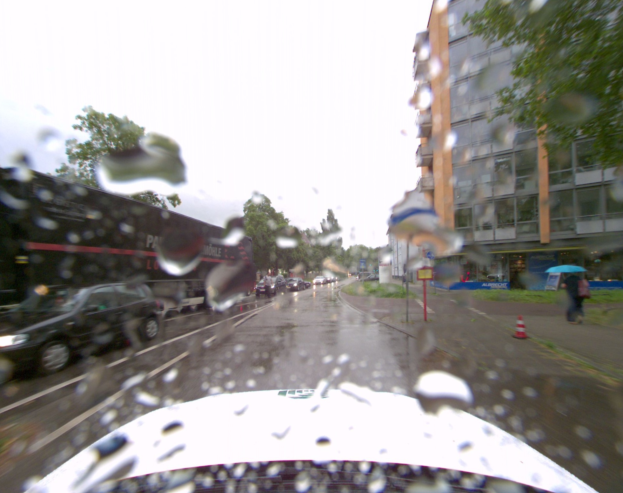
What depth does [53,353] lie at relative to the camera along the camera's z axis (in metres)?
4.57

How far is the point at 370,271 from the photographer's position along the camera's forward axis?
9.92 m

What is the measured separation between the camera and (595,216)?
18.2m

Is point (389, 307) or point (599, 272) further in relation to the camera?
point (599, 272)

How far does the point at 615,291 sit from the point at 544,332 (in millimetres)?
12899

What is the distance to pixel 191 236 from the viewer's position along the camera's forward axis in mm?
12823

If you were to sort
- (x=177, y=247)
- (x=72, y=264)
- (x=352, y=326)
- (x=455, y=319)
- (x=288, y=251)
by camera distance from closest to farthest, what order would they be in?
(x=72, y=264)
(x=352, y=326)
(x=455, y=319)
(x=177, y=247)
(x=288, y=251)

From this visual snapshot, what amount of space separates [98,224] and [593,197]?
2486 centimetres

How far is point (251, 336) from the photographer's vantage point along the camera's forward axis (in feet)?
23.9

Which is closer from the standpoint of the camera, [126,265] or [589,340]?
[589,340]

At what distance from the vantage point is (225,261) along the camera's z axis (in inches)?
636

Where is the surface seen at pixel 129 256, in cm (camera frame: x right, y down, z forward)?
(-584, 31, 959)

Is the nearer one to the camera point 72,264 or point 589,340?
point 589,340

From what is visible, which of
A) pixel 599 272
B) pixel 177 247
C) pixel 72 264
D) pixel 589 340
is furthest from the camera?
pixel 599 272

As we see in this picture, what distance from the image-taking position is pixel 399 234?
32.3 feet

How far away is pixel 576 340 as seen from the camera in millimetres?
6693

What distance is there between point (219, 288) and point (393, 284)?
9.16 metres

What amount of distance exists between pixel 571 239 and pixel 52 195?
78.7 ft

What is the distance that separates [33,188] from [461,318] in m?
12.4

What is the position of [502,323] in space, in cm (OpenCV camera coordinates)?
(563, 228, 924)

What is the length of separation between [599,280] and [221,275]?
21.5 m

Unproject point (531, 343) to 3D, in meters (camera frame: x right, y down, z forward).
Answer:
(4.72, 2.07, 6.70)

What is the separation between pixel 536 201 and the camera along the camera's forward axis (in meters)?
20.3
